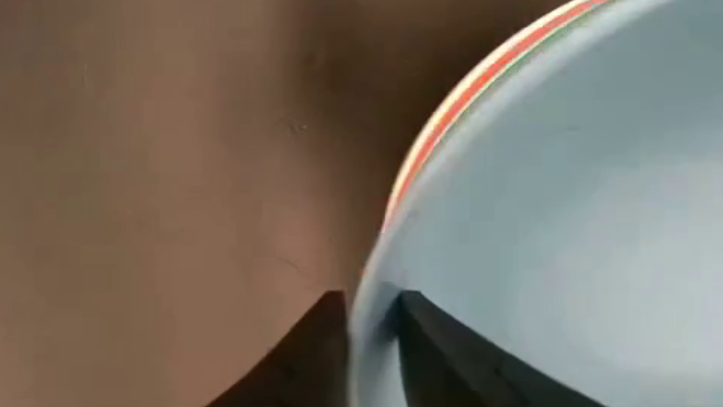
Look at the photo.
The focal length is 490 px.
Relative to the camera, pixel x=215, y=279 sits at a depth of 0.207 m.
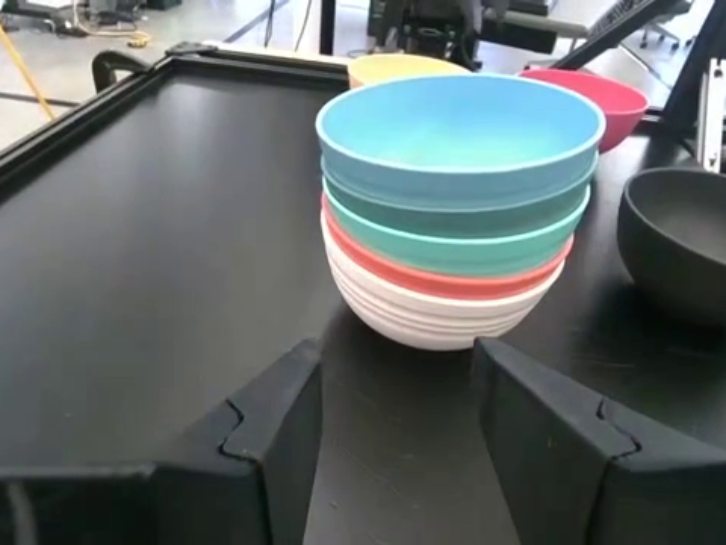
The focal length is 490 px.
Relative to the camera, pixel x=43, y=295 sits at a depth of 0.327 m.
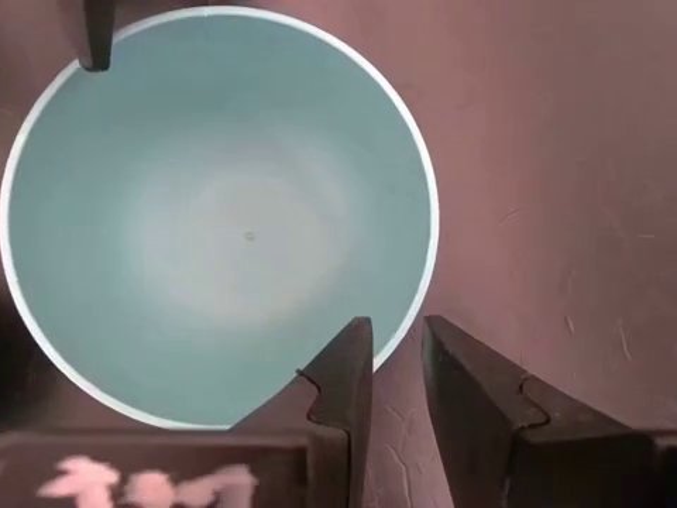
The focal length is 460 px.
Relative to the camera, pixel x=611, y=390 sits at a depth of 0.268 m.
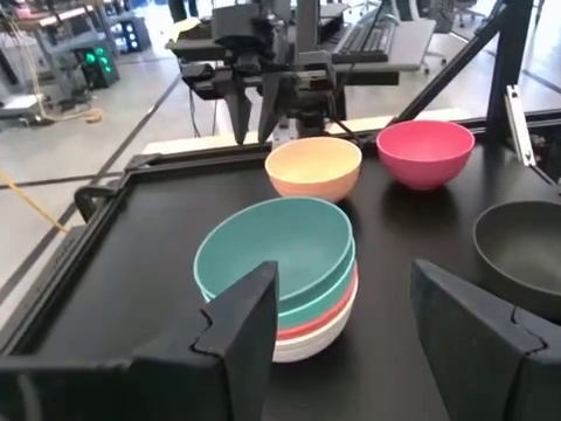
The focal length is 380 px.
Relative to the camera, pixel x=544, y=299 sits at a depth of 0.317 m.
